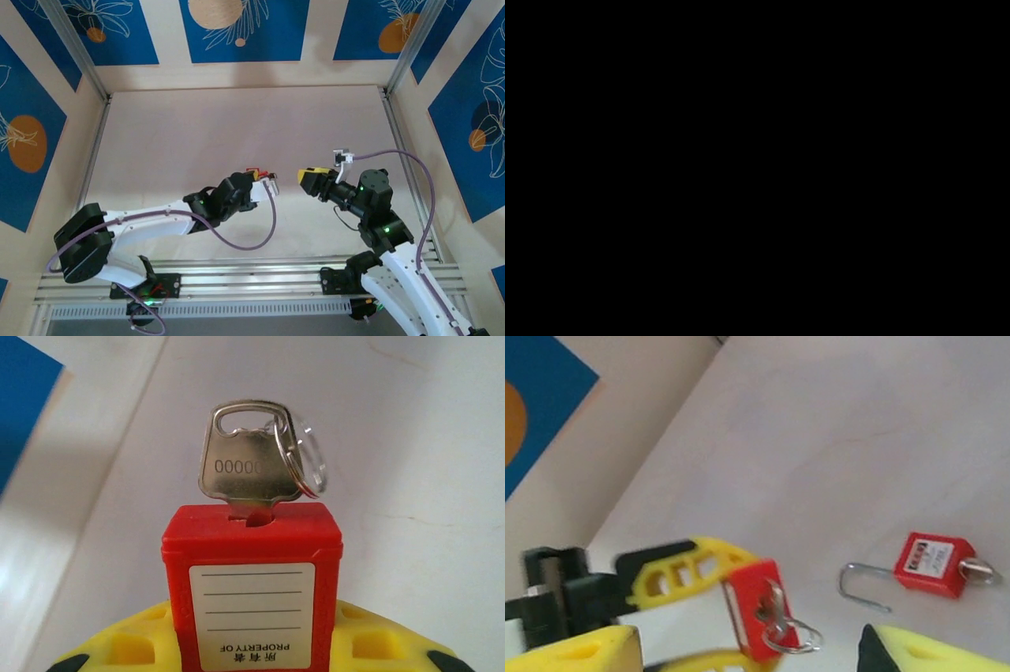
Quick one: fingertip distance to the loose padlock at 931,565? -> 11.3 inches.
